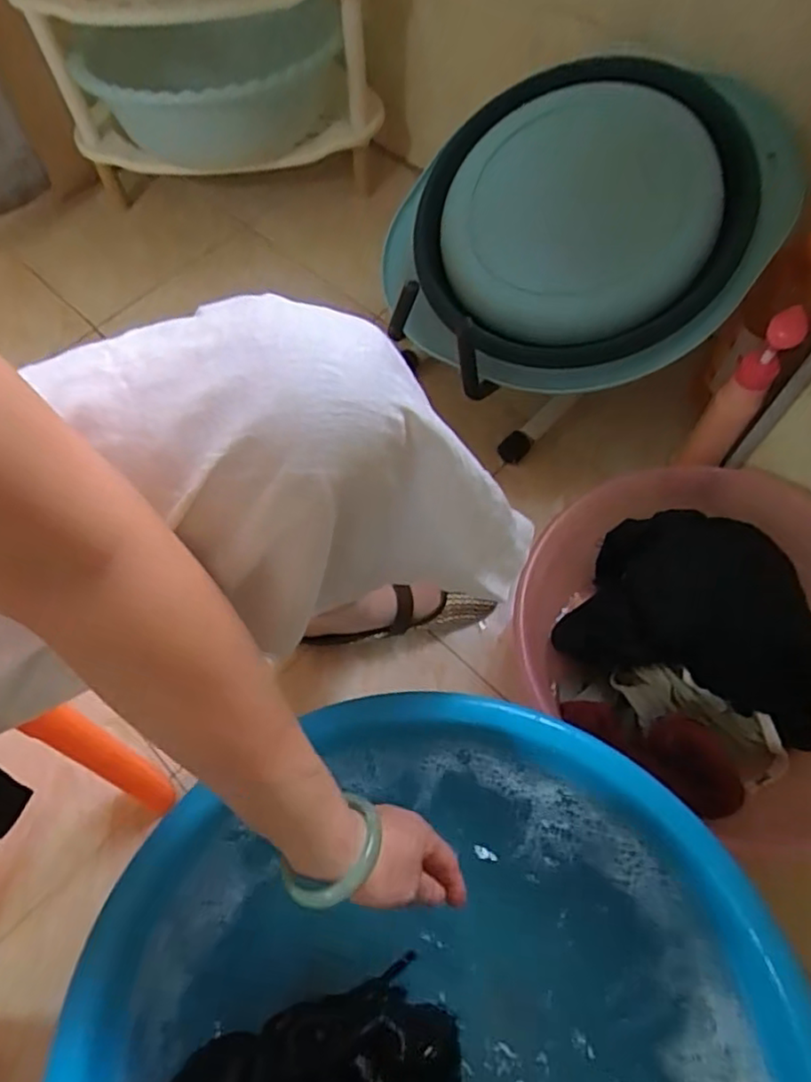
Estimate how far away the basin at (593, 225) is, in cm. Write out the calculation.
Opposite edges: (391, 225), (795, 225)
Actual span: about 41.4 cm
Apparent span = 795 - 391 = 404 px
Focal length: about 640 px
Depth = focal length * actual span / apparent span = 640 * 41.4 / 404 = 65.6 cm
